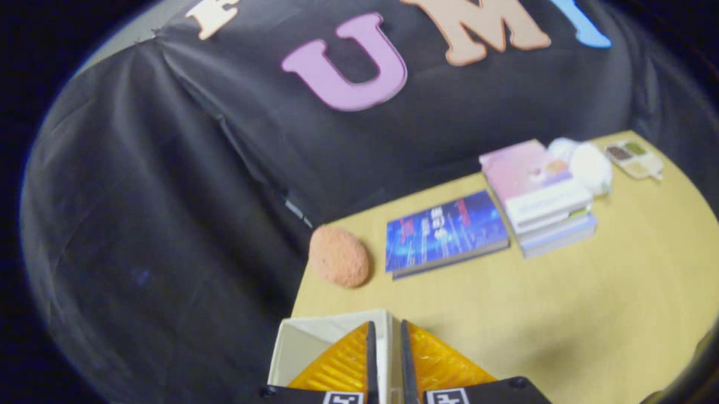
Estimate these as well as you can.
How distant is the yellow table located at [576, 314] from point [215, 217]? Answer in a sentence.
The Euclidean distance from point [215, 217] to the yellow table located at [576, 314] measures 94.0 centimetres.
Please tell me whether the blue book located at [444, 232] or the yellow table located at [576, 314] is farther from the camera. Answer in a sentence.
Of the blue book located at [444, 232] and the yellow table located at [576, 314], the one with the larger depth is the blue book.
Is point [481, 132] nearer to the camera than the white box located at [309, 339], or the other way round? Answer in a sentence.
Between the white box located at [309, 339] and point [481, 132], the one that comes first in depth is the white box located at [309, 339].
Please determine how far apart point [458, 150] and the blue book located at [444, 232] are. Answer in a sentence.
The segment joining point [458, 150] and the blue book located at [444, 232] has a length of 35.2 centimetres.
